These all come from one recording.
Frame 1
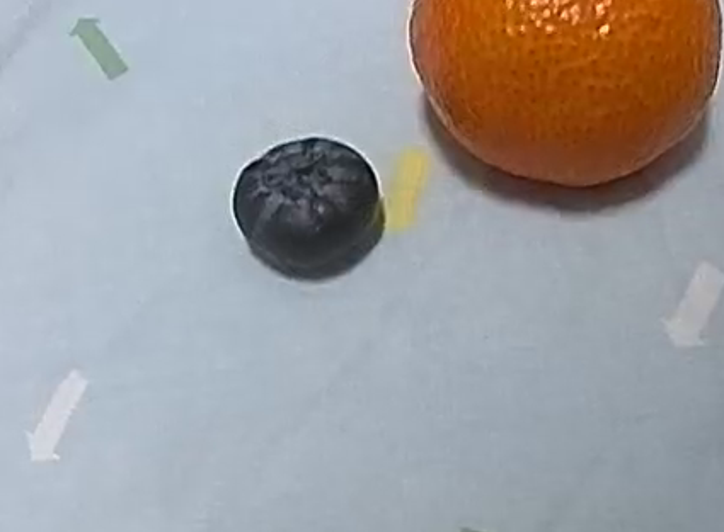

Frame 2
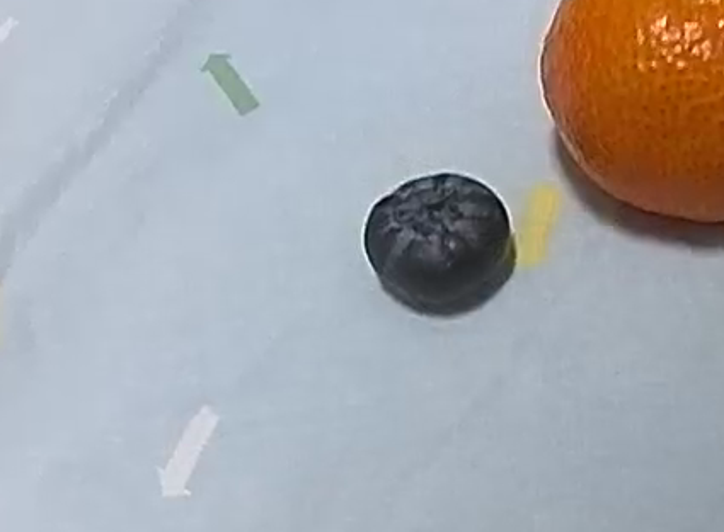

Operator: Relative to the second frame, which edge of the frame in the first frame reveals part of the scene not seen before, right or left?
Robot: right
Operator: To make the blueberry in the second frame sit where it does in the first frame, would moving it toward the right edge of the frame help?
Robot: no
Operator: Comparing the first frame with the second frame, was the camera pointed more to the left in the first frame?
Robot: no
